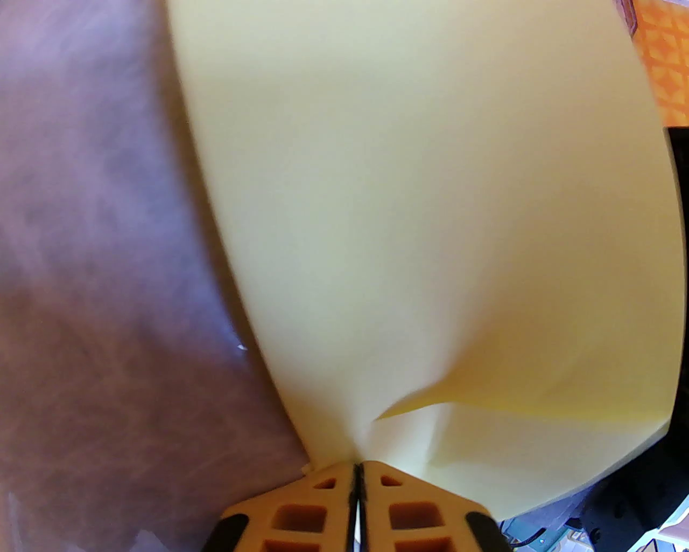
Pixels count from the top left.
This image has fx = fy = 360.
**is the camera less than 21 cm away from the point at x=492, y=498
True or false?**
True

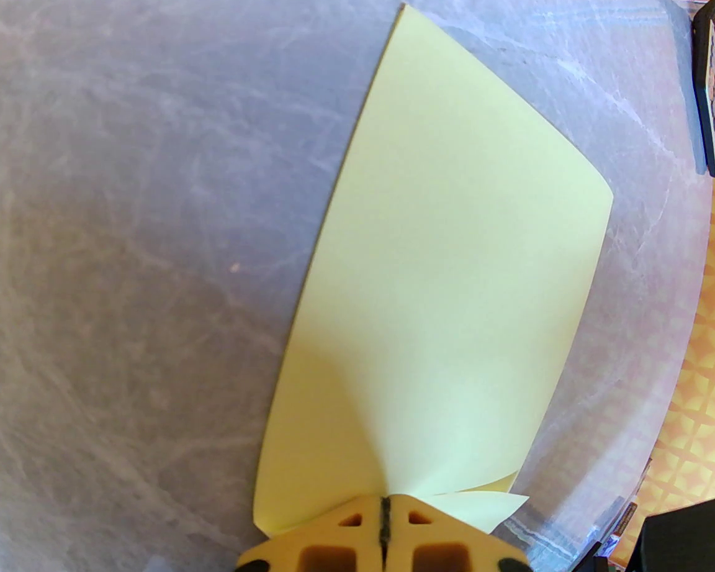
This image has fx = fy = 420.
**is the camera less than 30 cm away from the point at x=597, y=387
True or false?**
True

